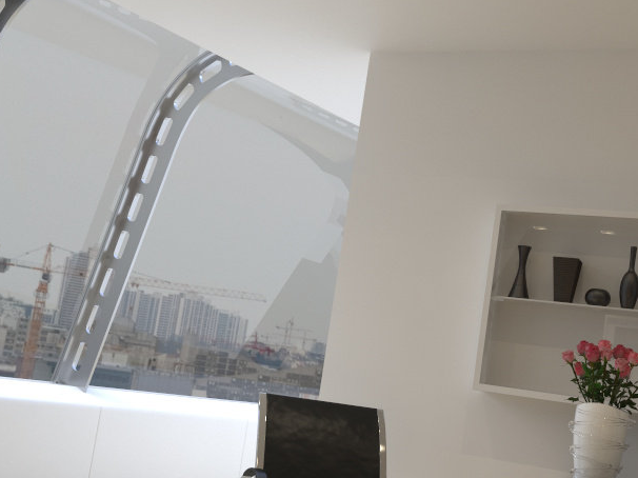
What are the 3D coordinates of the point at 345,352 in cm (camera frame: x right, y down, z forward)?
(14, 61, 499)

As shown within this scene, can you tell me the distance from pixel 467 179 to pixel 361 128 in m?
0.70

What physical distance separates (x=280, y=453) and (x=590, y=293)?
1.62 metres

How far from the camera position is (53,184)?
6.52m

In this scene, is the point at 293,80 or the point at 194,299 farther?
the point at 194,299

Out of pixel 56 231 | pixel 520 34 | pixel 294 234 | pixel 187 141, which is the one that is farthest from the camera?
pixel 294 234

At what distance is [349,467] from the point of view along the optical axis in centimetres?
431

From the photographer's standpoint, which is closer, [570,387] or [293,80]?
[570,387]

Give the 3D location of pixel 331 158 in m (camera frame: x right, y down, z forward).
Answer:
(0.11, -0.71, 8.27)

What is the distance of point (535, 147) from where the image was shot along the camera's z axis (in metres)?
4.75

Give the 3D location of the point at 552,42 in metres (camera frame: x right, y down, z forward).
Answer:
(1.18, -0.99, 4.73)

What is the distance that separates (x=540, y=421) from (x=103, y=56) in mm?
3814

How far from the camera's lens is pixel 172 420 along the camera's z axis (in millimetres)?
7226

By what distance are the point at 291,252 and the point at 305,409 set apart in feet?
13.3

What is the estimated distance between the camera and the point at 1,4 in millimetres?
5739

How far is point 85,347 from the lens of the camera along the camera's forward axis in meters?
7.13

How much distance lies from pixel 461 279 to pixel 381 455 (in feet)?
3.31

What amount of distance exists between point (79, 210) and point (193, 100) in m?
1.13

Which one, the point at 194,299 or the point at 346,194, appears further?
the point at 346,194

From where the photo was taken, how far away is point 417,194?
16.4 feet

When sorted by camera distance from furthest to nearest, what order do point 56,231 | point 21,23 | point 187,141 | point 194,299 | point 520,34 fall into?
1. point 194,299
2. point 187,141
3. point 56,231
4. point 21,23
5. point 520,34

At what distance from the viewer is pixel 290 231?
832 cm

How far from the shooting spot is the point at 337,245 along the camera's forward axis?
884 cm
